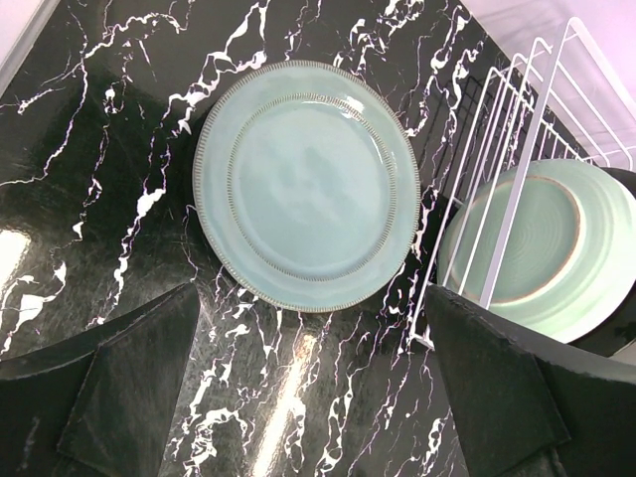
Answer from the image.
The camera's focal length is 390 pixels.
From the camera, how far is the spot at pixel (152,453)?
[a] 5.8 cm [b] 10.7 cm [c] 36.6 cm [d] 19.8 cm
[b] 10.7 cm
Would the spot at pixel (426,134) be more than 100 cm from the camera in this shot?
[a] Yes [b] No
[b] No
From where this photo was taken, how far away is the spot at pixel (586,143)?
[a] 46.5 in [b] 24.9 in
[b] 24.9 in
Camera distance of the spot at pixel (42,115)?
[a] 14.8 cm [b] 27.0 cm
[b] 27.0 cm
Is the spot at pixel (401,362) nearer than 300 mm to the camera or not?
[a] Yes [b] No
[b] No
